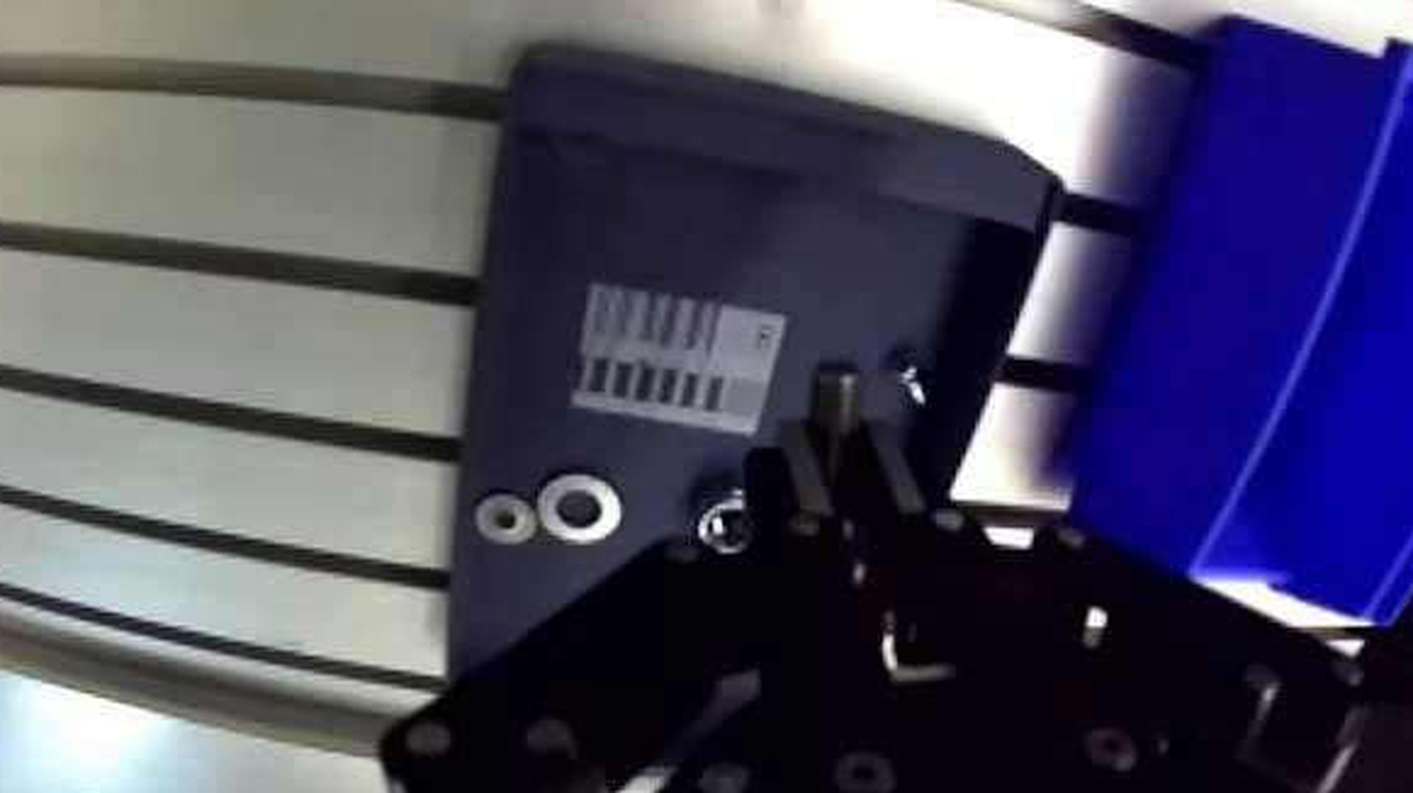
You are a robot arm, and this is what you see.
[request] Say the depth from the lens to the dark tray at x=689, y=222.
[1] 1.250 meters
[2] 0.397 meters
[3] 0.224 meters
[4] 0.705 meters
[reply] [3]
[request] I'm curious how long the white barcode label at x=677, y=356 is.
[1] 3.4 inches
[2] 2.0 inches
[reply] [2]
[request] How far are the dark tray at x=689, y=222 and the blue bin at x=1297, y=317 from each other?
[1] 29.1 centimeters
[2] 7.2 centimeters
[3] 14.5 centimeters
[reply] [3]
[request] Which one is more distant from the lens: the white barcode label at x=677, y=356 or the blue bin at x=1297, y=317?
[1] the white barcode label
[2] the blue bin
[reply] [1]
